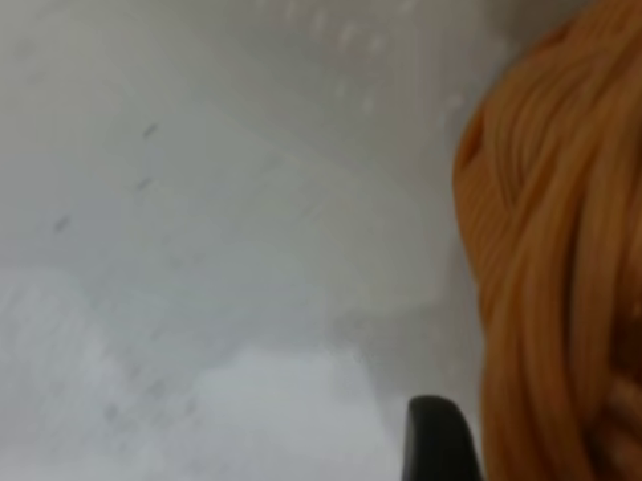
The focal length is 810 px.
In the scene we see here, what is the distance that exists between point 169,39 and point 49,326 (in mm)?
53

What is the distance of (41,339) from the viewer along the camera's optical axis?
14.0 cm

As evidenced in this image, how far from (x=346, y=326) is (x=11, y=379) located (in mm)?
62

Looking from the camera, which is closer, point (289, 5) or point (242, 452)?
point (289, 5)

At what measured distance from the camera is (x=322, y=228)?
14.8 centimetres

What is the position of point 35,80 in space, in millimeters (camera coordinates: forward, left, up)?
(125, 44, 25)

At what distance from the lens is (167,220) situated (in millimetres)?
139

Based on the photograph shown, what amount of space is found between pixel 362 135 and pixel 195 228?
1.32 inches

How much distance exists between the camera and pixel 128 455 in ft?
0.499

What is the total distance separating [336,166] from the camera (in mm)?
144

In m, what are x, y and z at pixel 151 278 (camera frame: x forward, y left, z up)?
(0.142, 0.030, -0.007)

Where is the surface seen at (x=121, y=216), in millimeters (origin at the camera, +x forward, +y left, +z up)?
(137, 34, 4)

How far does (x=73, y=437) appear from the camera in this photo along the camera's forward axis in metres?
0.148

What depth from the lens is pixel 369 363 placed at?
16.1 cm

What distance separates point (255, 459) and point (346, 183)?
5.8 cm

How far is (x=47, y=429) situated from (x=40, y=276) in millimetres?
30

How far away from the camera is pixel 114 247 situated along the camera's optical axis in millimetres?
138

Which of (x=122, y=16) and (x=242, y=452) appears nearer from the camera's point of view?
(x=122, y=16)

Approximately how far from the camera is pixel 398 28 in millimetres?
138

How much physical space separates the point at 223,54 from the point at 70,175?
3.1cm
